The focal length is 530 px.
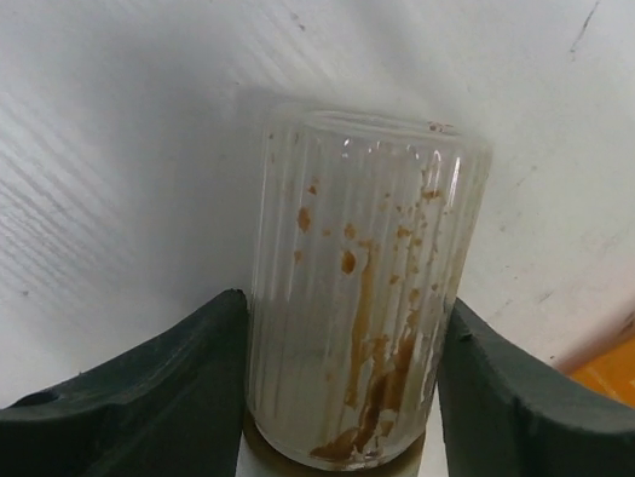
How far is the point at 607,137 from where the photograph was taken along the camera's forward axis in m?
0.167

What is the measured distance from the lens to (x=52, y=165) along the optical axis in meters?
0.132

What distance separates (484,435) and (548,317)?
0.118 metres

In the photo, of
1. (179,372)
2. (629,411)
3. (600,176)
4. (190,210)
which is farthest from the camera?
(600,176)

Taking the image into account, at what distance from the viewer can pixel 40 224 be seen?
13.6cm

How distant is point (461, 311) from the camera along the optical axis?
0.396ft

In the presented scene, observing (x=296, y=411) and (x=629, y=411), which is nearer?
(x=629, y=411)

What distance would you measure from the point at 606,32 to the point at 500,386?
0.426 feet

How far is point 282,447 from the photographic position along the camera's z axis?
0.403 feet

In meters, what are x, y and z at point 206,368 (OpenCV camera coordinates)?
(-0.022, 0.025, 0.104)

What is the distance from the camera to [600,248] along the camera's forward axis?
18.2 centimetres

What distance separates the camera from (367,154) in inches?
4.09

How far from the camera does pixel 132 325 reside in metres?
0.150

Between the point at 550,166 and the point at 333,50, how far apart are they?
8.1 centimetres

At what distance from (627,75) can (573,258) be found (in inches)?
2.49

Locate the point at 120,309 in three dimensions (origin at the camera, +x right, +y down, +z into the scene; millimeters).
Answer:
(-54, 19, 148)

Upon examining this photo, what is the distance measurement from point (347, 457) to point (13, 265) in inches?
3.77

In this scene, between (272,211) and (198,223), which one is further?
(198,223)

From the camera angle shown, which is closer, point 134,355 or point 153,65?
point 134,355

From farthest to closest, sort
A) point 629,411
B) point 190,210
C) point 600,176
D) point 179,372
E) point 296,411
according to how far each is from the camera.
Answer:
point 600,176 > point 190,210 > point 296,411 > point 179,372 > point 629,411

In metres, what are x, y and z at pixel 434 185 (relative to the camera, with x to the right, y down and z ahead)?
(0.024, -0.011, 0.104)

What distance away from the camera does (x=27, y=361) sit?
0.147 meters
